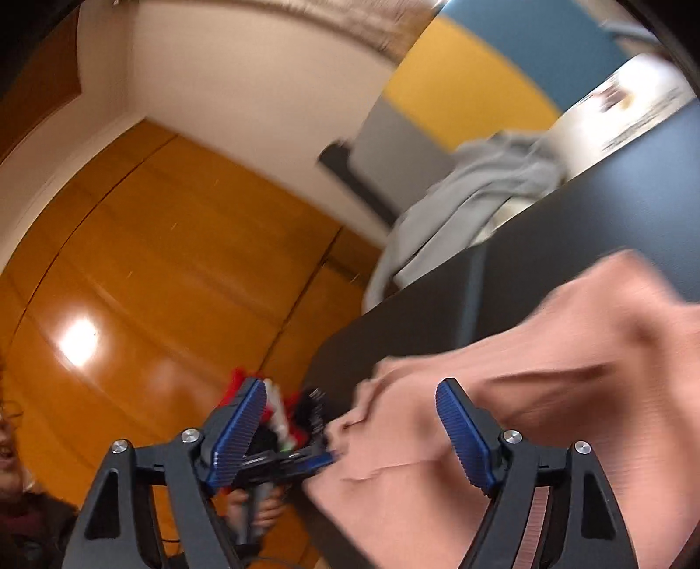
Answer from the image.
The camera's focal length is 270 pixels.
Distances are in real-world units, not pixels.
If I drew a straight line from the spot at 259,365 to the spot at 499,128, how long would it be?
51.7 inches
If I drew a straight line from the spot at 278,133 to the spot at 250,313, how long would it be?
38.1 inches
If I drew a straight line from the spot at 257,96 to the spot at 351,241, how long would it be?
40.5 inches
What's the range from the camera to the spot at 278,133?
47.4 inches
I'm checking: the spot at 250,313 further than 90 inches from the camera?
no
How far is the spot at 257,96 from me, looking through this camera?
40.2 inches
